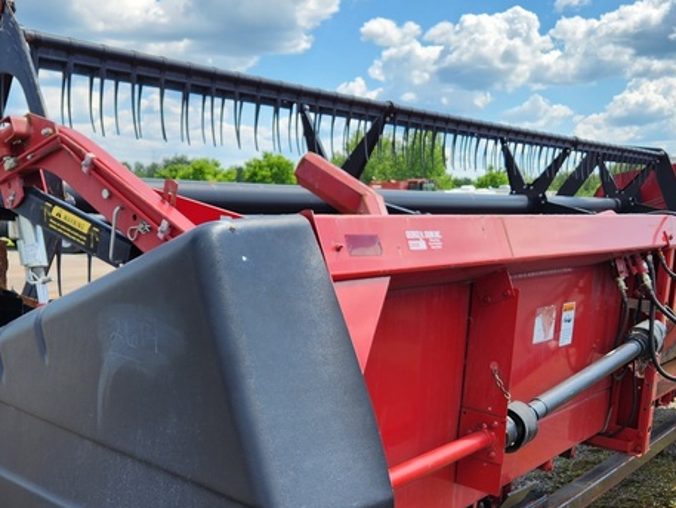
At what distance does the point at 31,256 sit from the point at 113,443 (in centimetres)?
98

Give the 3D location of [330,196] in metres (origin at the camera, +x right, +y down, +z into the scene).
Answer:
(-0.02, -0.14, 1.90)

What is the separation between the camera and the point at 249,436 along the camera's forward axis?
1223 millimetres

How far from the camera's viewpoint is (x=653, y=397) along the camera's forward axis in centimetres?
305

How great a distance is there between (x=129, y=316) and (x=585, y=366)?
6.77ft

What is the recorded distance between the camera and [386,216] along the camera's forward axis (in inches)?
66.7

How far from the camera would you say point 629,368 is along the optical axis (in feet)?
10.2

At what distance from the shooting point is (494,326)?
219 cm

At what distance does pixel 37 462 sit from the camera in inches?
62.6

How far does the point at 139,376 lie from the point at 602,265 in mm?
2075

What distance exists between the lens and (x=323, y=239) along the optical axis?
58.5 inches

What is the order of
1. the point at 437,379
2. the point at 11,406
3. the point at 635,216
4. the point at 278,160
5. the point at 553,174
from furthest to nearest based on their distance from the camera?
the point at 278,160
the point at 553,174
the point at 635,216
the point at 437,379
the point at 11,406

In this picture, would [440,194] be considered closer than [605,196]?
Yes

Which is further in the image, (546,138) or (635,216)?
(546,138)

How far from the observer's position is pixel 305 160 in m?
1.89

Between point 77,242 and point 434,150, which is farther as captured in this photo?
point 434,150

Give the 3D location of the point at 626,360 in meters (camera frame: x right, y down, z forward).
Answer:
(1.01, 0.37, 2.72)

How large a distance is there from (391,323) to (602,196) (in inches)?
187

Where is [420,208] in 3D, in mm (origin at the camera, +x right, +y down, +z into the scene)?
(430, -234, 4126)

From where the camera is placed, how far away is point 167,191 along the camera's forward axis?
5.27 feet

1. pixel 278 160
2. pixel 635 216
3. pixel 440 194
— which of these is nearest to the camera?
pixel 635 216

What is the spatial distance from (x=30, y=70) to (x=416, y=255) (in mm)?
1132

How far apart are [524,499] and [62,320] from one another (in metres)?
1.92
